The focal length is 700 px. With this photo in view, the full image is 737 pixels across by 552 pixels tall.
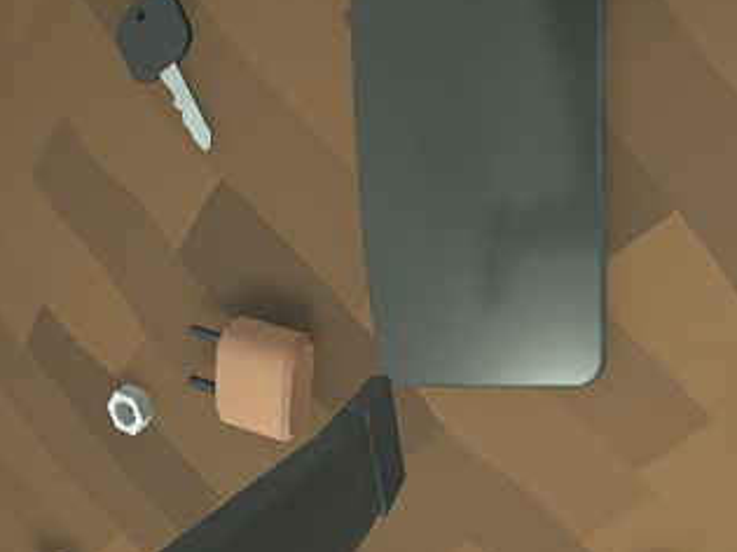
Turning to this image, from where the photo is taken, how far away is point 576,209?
186mm

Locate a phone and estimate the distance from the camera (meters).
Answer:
(483, 132), 0.190 meters

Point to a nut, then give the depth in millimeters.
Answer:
[125, 412], 273 millimeters

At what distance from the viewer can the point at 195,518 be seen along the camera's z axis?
0.922 feet

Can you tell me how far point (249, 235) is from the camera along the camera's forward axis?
0.23m

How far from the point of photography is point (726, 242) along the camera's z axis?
0.18 meters

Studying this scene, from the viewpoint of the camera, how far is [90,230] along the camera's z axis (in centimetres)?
26.0

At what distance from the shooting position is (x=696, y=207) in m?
0.18

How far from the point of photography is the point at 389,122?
7.83 inches

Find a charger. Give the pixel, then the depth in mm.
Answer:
[260, 375], 220 mm

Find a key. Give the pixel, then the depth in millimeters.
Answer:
[162, 52], 226 millimeters
